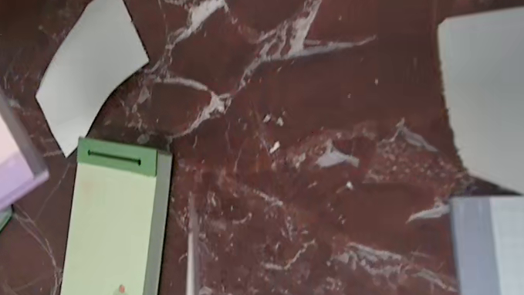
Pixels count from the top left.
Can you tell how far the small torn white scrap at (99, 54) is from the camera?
Maybe 443 millimeters.
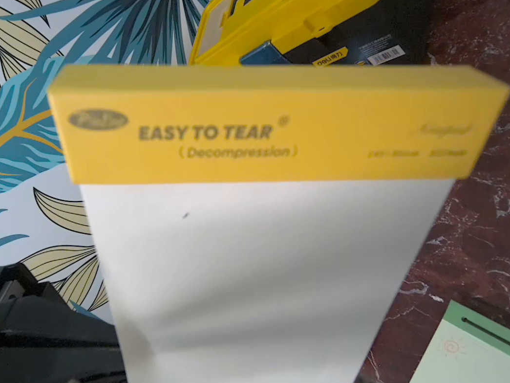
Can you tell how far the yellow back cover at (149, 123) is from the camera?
Maybe 64 millimeters.
